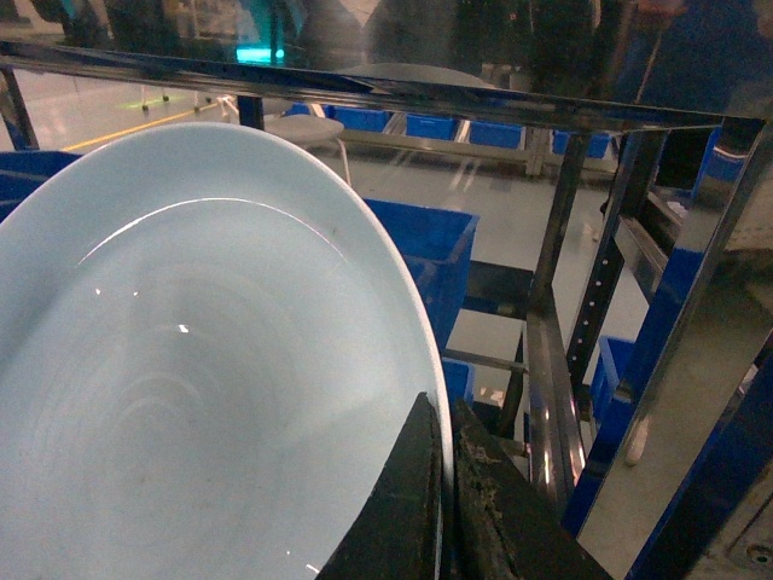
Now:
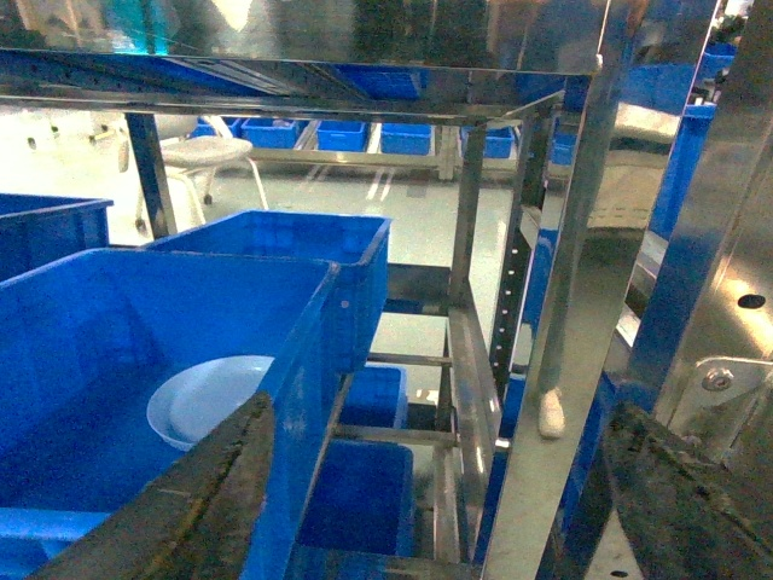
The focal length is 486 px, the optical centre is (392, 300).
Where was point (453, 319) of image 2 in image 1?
[531, 324]
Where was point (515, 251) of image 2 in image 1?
[605, 262]
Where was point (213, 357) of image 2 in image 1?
hidden
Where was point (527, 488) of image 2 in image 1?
[612, 520]
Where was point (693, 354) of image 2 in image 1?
out of view
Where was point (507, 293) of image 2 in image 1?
[591, 303]
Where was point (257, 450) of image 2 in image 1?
on the gripper
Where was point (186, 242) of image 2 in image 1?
hidden
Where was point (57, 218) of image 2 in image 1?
hidden
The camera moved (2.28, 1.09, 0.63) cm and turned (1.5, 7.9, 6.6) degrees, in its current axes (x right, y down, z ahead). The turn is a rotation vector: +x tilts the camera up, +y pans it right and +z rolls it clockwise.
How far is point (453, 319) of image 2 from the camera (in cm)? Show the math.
Same point in image 1: (531, 324)
Lens distortion: small
Without the rotation = (531, 324) rotated by (-1.5, -7.9, -6.6) degrees = (464, 324)
Disparity in x = 464 - 453 = 11 px
Pixels from centre = 464 - 392 = 72 px
Depth = (focal length * move right - pixels from centre * move ahead) / disparity = (486 * 2.28 - 72 * 0.63) / 11 = (1108.08 - 45.36) / 11 = 1062.72 / 11 = 96.6 cm
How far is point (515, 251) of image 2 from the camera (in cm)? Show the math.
Same point in image 1: (605, 262)
Lens distortion: small
Without the rotation = (605, 262) rotated by (-1.5, -7.9, -6.6) degrees = (524, 257)
Disparity in x = 524 - 515 = 9 px, too small to triangulate
Depth ≈ 96.2 cm
